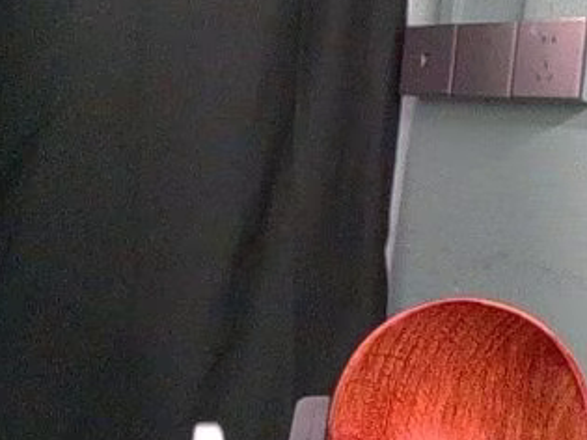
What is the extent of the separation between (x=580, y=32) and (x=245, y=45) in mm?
379

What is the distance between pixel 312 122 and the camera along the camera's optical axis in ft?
2.95

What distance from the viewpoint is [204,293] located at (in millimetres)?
899

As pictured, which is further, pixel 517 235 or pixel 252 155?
pixel 252 155

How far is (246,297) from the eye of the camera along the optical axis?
0.92 metres

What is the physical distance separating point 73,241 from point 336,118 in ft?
1.08

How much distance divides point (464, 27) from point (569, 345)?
374mm

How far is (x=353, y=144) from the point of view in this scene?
0.91 metres

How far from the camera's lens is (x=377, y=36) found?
896 mm

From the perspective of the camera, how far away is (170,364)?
0.90m

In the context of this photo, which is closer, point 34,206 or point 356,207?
point 34,206

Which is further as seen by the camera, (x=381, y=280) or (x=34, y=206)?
(x=381, y=280)

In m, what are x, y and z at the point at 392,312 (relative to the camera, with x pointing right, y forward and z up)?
(0.131, 0.965, -0.120)

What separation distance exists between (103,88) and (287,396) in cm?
43.5

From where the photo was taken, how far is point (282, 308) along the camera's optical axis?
0.93 metres

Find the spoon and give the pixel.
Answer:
(461, 439)

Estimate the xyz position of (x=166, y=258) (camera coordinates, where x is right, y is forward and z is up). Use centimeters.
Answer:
(-14.0, 87.3, -4.1)

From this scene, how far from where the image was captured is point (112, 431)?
2.925 ft
